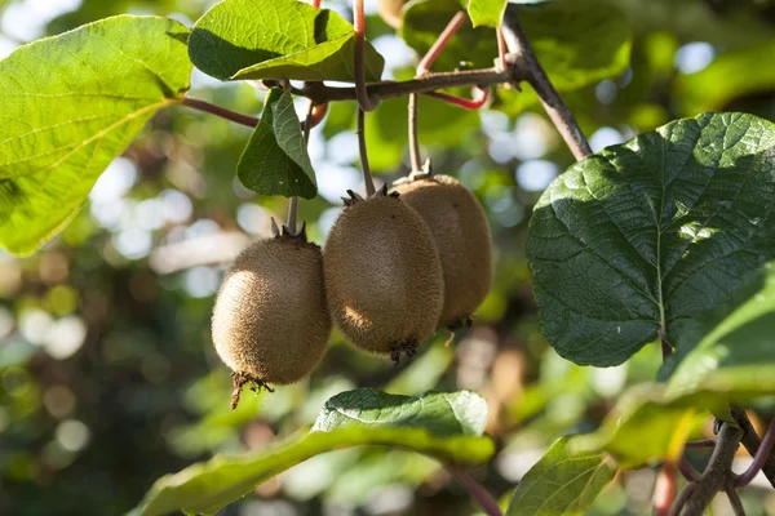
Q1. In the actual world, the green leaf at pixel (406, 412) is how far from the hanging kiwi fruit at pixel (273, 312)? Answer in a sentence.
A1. Measured point to point, the green leaf at pixel (406, 412) and the hanging kiwi fruit at pixel (273, 312) are 8.2 cm apart.

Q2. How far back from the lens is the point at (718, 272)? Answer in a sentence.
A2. The point at (718, 272) appears at a camera distance of 46.4 cm.

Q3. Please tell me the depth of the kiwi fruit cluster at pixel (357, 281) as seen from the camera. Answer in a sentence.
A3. The distance from the camera to the kiwi fruit cluster at pixel (357, 281) comes out to 50.0 cm.

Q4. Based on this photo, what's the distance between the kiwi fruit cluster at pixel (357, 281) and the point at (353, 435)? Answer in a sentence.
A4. A string stretched from the kiwi fruit cluster at pixel (357, 281) to the point at (353, 435) would measure 10.7 cm.

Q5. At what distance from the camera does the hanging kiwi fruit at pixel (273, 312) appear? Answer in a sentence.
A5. The z-distance from the camera to the hanging kiwi fruit at pixel (273, 312) is 50.8 cm.

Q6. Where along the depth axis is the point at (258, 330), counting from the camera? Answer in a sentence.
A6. The scene depth at the point at (258, 330) is 51.0 cm.

